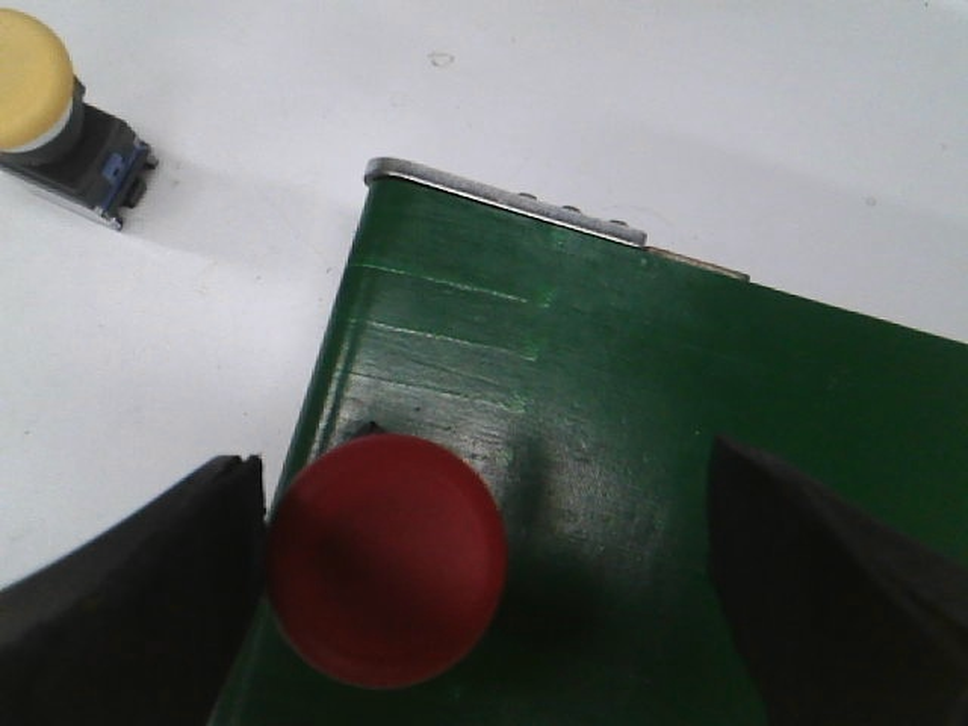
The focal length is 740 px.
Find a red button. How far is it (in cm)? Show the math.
Position in the image: (387, 563)
Opposite edges: (387, 434), (387, 687)
Size in pixels = 687 - 434 = 253 px
Actual size ≈ 3.8 cm
Distance from the camera = focal length × actual size / size in pixels = 740 × 3.8 / 253 = 11.1 cm
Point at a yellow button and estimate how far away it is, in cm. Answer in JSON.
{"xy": [35, 61], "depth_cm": 19.8}
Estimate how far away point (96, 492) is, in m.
0.247
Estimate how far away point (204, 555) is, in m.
0.093
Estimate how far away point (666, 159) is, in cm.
29.4
